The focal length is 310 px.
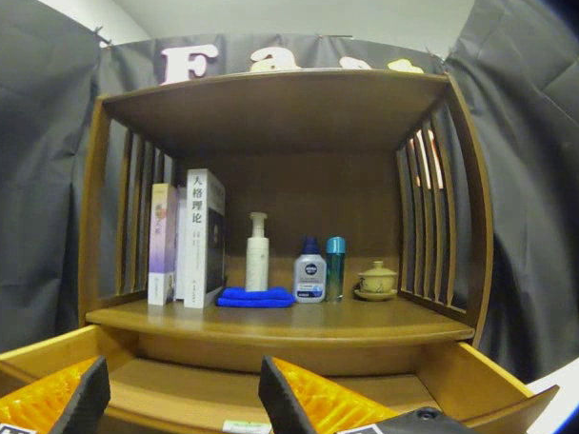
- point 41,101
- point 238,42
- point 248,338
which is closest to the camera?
point 248,338

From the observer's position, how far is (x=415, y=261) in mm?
598

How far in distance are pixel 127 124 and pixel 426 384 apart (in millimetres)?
716

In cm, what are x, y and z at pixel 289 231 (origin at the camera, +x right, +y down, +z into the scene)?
(0.2, 3.8, 71.9)

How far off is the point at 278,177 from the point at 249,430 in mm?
605

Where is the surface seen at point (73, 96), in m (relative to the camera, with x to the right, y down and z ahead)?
(-0.900, -0.657, 1.052)

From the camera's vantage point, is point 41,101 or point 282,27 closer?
point 41,101

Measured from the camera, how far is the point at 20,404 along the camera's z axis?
0.058 metres

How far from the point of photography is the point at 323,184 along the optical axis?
0.735 metres

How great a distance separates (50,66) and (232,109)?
3.815ft

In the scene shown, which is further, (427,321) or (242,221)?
(242,221)

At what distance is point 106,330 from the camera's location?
14.49 inches

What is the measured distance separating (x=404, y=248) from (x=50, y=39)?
1.760m

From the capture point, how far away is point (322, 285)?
0.592 metres

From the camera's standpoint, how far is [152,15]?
2408 millimetres

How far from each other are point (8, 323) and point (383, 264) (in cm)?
104.3

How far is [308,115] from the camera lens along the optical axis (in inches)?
21.52

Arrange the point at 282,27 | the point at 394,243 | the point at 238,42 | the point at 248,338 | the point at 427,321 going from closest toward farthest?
the point at 248,338, the point at 427,321, the point at 394,243, the point at 238,42, the point at 282,27

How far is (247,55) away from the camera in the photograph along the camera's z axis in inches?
71.73

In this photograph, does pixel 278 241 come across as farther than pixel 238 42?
No

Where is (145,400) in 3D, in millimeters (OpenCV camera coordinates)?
(-166, 273, 303)

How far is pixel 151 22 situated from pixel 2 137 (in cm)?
277.0

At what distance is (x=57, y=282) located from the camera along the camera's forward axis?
2.532 ft
